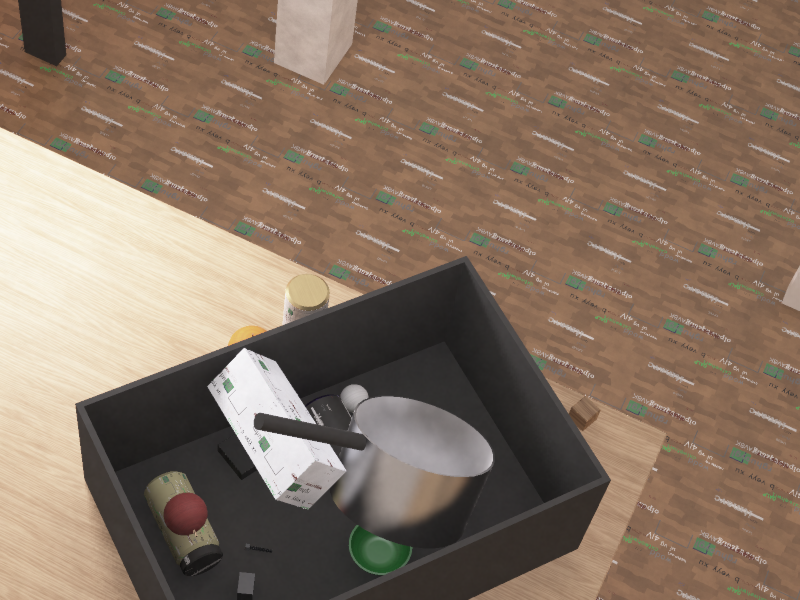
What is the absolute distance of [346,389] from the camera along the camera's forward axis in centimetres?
235.0

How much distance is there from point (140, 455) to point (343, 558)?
329 millimetres

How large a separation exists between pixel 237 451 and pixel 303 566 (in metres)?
0.197

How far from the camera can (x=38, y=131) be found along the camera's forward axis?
146.81 inches

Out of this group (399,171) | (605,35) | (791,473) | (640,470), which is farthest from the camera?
(605,35)

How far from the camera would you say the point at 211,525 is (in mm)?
2245

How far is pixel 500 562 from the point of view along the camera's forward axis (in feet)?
7.095

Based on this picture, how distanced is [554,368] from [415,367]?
3.742 feet

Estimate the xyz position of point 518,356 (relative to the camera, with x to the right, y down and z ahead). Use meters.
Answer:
(0.167, 0.080, 2.223)

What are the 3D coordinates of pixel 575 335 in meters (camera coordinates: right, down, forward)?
(0.399, 0.081, 3.577)

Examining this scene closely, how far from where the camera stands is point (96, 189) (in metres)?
2.552

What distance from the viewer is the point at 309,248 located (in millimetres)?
3629

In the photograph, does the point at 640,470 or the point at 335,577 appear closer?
the point at 335,577

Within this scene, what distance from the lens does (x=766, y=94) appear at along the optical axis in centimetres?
405.5

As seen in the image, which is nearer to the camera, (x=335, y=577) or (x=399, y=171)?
(x=335, y=577)

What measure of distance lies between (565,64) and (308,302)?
1895 mm

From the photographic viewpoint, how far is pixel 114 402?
2.114 metres
